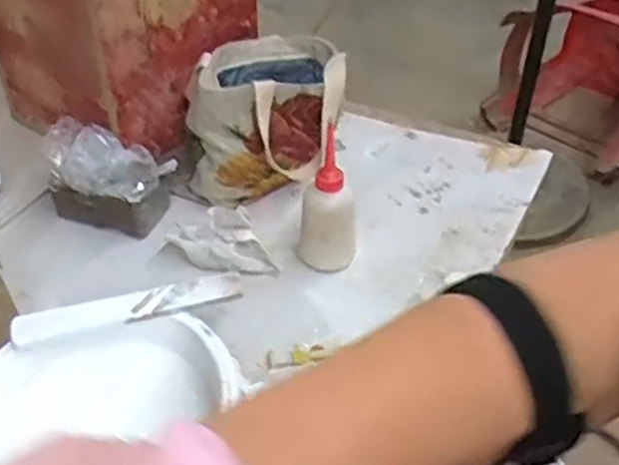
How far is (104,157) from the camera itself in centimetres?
83.5

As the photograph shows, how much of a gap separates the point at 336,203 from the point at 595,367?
469 millimetres

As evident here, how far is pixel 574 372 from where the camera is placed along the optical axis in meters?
0.300

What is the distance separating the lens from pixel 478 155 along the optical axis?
93.9cm

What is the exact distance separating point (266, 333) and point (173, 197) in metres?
0.250

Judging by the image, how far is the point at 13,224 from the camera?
2.815 feet

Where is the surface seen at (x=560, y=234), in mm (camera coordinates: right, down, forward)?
(598, 6, 1760)

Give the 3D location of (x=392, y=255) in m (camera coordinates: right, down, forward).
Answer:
(0.094, 0.027, 0.836)

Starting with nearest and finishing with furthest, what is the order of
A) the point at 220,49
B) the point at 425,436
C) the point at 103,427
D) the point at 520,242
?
1. the point at 425,436
2. the point at 103,427
3. the point at 220,49
4. the point at 520,242

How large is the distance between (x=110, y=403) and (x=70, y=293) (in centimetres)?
20.6

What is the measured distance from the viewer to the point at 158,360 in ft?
2.178

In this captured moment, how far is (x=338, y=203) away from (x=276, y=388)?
0.487 metres

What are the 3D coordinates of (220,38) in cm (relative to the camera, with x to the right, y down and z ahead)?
(-11.3, -24.7, 93.1)

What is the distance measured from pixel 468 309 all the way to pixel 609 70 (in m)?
2.129

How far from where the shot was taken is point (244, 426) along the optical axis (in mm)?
259

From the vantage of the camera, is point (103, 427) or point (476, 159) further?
point (476, 159)

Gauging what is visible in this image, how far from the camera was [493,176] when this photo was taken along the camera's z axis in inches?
35.07

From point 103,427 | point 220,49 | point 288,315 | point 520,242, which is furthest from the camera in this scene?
point 520,242

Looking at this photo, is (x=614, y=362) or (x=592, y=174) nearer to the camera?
(x=614, y=362)

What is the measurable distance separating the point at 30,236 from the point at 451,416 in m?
0.685

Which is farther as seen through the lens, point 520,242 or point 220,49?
point 520,242

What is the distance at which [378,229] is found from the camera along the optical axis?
2.814 feet

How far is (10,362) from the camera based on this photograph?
621 millimetres
